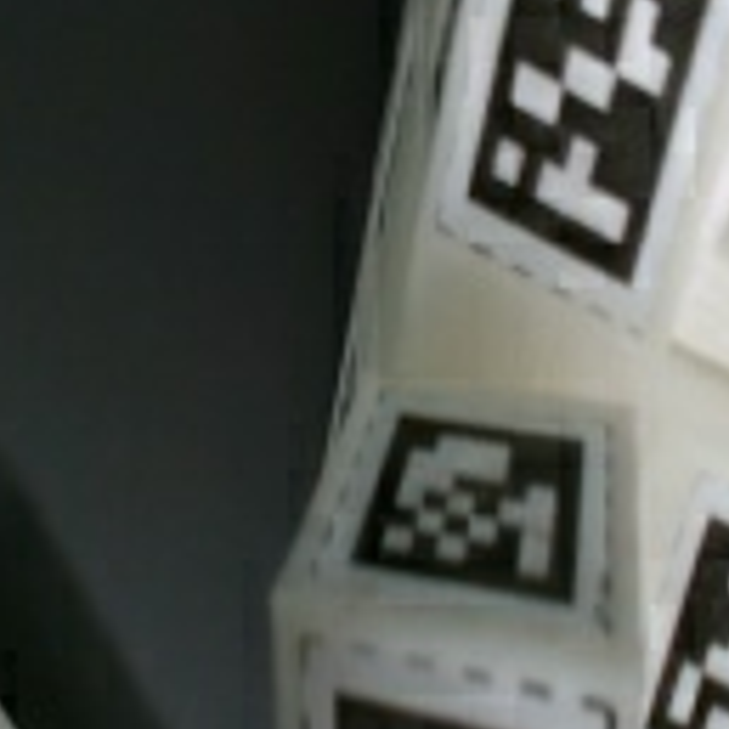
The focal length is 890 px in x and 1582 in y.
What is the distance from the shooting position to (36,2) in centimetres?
19.8

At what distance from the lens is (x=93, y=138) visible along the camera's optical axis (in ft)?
0.673

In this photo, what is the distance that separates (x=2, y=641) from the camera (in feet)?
0.789

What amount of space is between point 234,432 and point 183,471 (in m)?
0.015

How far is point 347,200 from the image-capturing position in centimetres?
20.6

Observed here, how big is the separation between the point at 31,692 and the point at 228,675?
0.054 meters

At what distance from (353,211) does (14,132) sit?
0.077 m

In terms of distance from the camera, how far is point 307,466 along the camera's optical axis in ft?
0.735

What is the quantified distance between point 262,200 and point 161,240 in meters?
0.025

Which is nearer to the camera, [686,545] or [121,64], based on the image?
[686,545]

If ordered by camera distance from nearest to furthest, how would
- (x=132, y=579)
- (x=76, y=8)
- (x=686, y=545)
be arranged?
(x=686, y=545) → (x=76, y=8) → (x=132, y=579)

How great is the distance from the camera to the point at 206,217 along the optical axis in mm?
208

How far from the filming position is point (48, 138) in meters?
0.206

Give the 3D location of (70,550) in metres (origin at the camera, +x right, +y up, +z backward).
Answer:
(-0.076, -0.027, -0.232)

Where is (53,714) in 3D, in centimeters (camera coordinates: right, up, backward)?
(-8.4, -5.4, -24.6)

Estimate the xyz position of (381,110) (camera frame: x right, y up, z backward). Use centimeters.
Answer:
(0.4, 3.2, -20.0)

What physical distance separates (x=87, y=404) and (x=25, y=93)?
4.5cm

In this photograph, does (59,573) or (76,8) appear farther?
(59,573)

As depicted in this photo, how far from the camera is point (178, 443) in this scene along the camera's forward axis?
22.4 cm

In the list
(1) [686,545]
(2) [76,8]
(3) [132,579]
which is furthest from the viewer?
(3) [132,579]

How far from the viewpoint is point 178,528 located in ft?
0.754

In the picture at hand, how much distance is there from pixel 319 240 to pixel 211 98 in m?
0.030
